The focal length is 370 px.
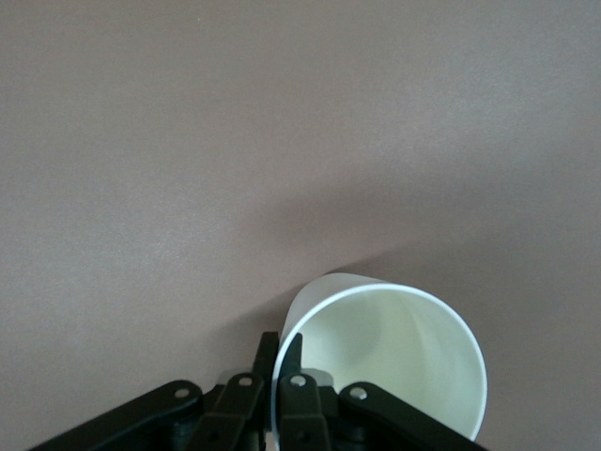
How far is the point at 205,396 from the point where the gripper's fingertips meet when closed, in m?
0.051

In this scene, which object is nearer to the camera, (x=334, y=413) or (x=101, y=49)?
(x=334, y=413)

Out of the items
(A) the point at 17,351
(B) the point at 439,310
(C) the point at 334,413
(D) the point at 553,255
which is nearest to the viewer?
(C) the point at 334,413

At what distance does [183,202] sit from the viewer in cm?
21.0

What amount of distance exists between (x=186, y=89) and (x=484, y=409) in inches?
8.48

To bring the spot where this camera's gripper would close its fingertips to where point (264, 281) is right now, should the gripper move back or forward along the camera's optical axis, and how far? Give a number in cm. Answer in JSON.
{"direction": "forward", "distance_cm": 4.9}

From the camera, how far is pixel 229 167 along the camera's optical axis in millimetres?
212

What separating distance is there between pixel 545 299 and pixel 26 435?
31.6cm

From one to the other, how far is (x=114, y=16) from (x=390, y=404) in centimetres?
24.1

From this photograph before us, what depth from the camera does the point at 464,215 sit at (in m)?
0.221

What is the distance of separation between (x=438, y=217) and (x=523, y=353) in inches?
3.96

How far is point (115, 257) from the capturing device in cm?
20.8

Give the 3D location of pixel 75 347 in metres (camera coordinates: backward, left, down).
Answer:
(-0.206, 0.130, 0.067)

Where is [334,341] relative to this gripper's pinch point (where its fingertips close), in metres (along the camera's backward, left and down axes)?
(-0.045, -0.028, 0.002)

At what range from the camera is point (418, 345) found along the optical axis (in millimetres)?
180

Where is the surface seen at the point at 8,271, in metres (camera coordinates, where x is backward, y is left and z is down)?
(-0.204, 0.166, 0.023)

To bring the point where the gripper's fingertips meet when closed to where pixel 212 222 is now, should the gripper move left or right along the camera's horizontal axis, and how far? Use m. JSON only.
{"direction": "left", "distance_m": 0.042}

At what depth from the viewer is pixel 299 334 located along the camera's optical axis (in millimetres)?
159

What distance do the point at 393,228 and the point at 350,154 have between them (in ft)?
0.168

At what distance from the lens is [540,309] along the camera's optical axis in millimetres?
224

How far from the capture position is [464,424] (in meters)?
0.142

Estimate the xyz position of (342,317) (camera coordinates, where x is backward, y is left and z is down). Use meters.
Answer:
(-0.209, -0.022, 0.050)

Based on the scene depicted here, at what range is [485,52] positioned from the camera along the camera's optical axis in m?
0.221

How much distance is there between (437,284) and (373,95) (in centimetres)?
12.0

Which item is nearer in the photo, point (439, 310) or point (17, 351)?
point (439, 310)

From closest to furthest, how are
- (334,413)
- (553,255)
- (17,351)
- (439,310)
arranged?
(334,413) → (439,310) → (17,351) → (553,255)

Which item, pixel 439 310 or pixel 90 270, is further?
pixel 90 270
